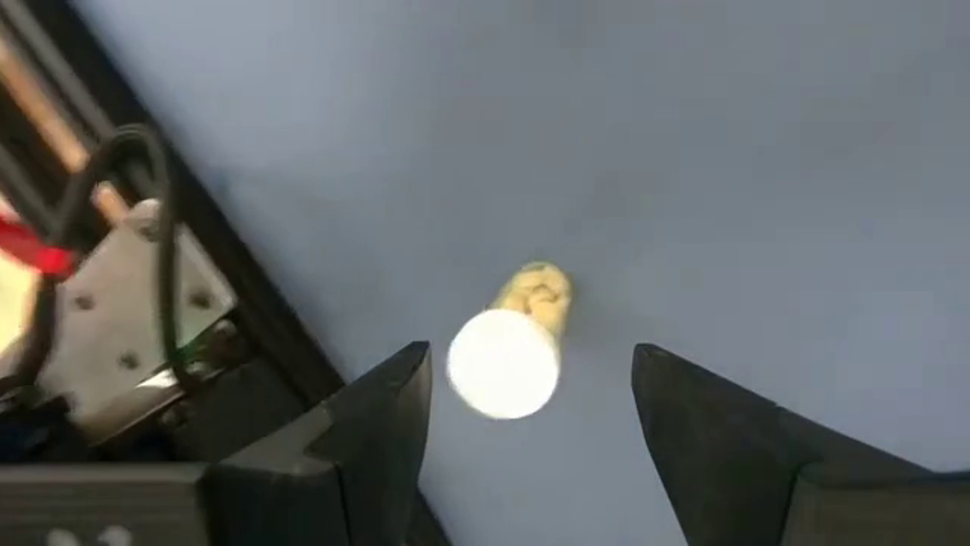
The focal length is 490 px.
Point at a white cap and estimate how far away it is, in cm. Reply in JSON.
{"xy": [503, 351], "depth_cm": 11.5}
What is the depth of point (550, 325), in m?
0.126
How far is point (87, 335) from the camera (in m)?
0.180
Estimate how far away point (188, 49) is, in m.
0.179
